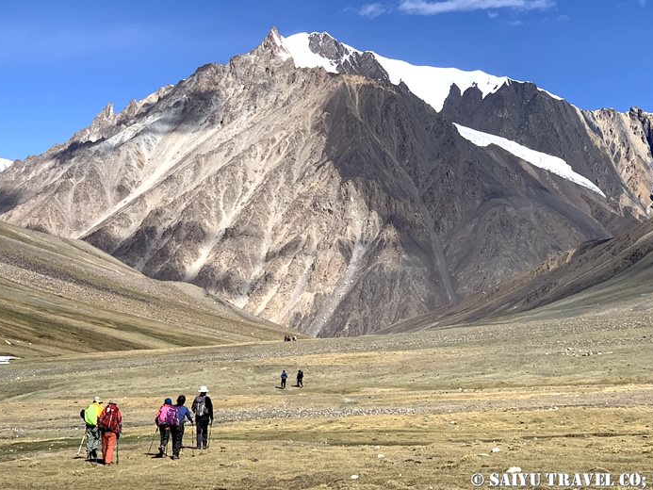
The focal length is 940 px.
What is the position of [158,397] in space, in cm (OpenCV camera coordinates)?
(-1152, 1045, 6460)

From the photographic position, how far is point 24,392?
69.3m

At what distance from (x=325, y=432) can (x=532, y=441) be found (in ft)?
33.1

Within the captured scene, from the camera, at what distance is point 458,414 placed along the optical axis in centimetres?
4598

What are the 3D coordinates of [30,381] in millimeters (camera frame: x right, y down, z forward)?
(-23322, 10736, 74129)

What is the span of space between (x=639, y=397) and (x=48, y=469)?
34.4m

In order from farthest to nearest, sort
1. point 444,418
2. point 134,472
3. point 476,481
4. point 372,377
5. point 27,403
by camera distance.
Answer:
point 372,377 > point 27,403 > point 444,418 > point 134,472 > point 476,481

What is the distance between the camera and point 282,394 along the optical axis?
217 feet

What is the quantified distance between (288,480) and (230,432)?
50.8ft

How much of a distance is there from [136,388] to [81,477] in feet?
136

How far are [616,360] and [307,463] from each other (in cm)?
4959

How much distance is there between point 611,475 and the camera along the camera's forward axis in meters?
25.3

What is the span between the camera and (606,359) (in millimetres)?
74493

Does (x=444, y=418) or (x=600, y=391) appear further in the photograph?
(x=600, y=391)

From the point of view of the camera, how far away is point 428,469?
2723 cm

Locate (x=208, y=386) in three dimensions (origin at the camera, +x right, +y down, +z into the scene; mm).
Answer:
(-8917, 10739, 71227)

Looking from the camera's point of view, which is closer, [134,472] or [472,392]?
[134,472]

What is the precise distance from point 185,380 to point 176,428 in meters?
41.3

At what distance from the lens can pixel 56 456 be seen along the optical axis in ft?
112

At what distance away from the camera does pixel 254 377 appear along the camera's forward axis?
3019 inches

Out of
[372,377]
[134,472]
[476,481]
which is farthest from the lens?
[372,377]

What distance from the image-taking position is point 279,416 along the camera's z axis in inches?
1939

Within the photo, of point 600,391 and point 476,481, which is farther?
point 600,391
